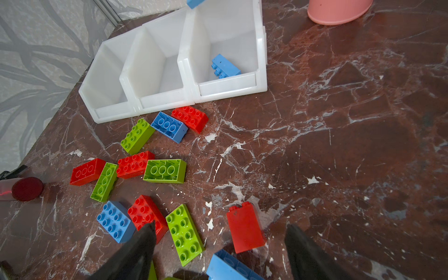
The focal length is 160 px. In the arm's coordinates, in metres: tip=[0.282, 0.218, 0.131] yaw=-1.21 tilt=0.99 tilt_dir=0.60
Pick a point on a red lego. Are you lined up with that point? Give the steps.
Red lego: at (244, 226)
Where the gripper would land if lowered vertically: (245, 229)
Offset right in the picture ≈ 0.000 m
Offset up in the picture ≈ 0.003 m
Picture right, in the arm's axes = (cos(yaw), sin(yaw)) = (cos(-1.21), sin(-1.21)) = (0.353, -0.936)
Picture up, in the arm's axes = (-sin(yaw), cos(yaw)) = (0.936, 0.353)
Move = offset right × picture right + offset up × picture up = 0.000 × (0.353, -0.936) + 0.003 × (0.936, 0.353) = (0.003, 0.001) m
Goal = tip + move = (0.282, 0.218) + (0.003, 0.001) = (0.285, 0.219) m
Length of the move = √(0.003² + 0.001²) = 0.003 m
Lined up (within 0.02 m)? 0.003 < 0.02, so yes
